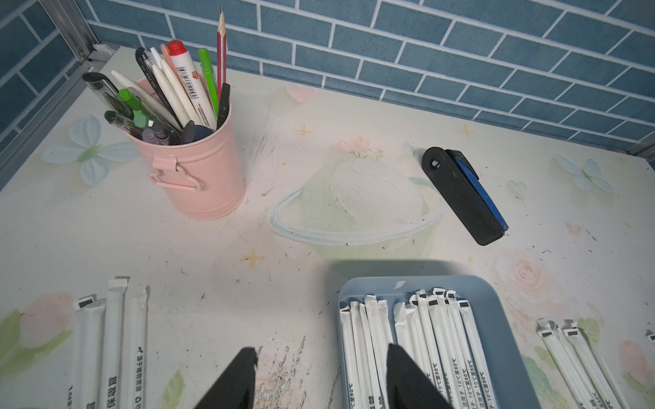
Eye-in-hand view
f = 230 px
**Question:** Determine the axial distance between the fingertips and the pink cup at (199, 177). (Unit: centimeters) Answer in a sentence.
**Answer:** The approach depth from the fingertips to the pink cup at (199, 177) is about 15.2 centimeters.

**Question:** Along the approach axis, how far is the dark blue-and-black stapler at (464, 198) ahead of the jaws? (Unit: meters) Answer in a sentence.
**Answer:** Moving straight along its axis, the tool tip reaches the level of the dark blue-and-black stapler at (464, 198) after 0.253 meters.

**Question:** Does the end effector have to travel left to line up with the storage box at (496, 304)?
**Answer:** no

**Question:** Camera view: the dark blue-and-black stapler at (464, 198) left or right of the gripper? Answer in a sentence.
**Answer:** In the photo, the dark blue-and-black stapler at (464, 198) is found to the right of the gripper.

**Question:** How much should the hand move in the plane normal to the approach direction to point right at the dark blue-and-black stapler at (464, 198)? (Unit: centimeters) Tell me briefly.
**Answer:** Go 21.4 centimeters right and 4.1 centimeters down.

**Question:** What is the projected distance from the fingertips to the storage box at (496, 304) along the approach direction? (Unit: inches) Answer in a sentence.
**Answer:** Depth-wise, along the approach, the storage box at (496, 304) lies in front of the fingers by 5.2 inches.

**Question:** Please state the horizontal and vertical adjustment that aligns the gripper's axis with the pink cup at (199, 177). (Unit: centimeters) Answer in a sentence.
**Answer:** It's 11.6 centimeters left and 2.2 centimeters up in the gripper's frame.

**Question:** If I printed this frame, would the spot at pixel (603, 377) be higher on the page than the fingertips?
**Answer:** No.

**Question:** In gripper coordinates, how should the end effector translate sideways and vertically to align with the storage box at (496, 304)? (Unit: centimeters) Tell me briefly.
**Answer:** The gripper should go 20.4 centimeters right and 11.4 centimeters down.

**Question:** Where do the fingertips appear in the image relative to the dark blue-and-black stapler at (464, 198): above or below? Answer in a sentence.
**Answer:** In the image, the fingertips are below the dark blue-and-black stapler at (464, 198).

